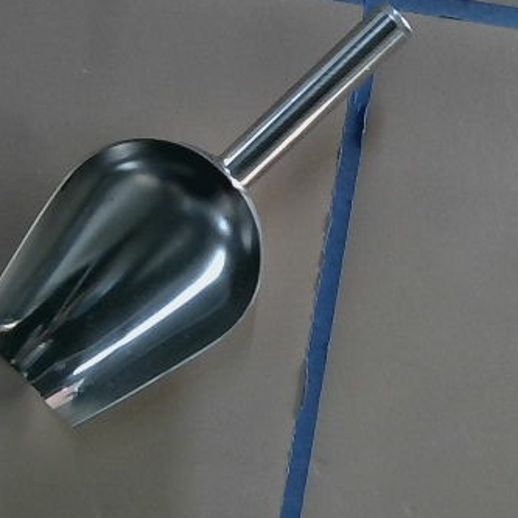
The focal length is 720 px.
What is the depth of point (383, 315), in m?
0.351
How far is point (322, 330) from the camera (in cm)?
35.2
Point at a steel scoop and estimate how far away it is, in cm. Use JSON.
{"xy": [136, 268], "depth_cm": 32.2}
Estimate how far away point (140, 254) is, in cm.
32.1
